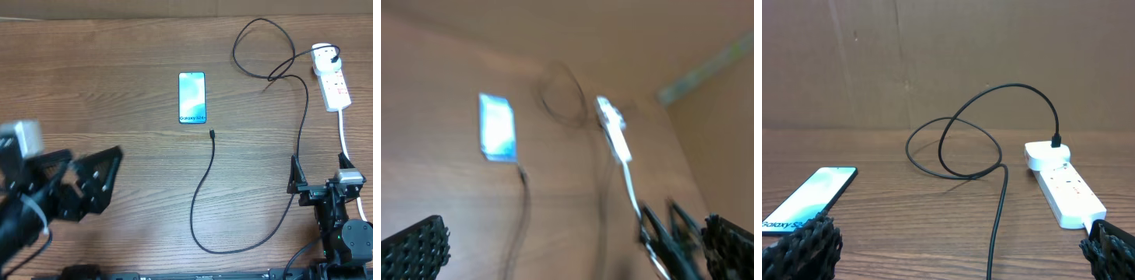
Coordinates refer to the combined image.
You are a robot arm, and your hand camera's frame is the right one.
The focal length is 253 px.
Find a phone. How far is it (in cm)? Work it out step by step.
Pixel: (807, 200)
Endpoints: (773, 236), (847, 166)
Size in pixels = √((847 − 773)² + (236 − 166)²) = 102 px
Actual size ≈ 15.7 cm
Distance = focal length × actual size / size in pixels = 253 × 15.7 / 102 = 38.9 cm
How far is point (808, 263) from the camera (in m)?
0.076
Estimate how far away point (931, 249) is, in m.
0.308
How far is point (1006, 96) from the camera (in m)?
0.596
